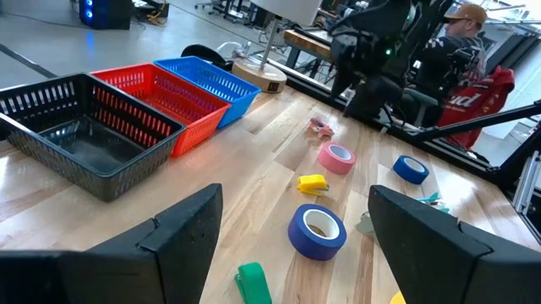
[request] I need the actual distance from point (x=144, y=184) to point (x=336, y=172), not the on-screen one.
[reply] 298mm
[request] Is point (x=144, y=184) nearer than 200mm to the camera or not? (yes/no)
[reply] no
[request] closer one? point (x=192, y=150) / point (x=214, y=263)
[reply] point (x=214, y=263)
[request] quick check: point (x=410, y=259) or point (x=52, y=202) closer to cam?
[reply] point (x=410, y=259)
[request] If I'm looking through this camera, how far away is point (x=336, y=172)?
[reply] 463mm
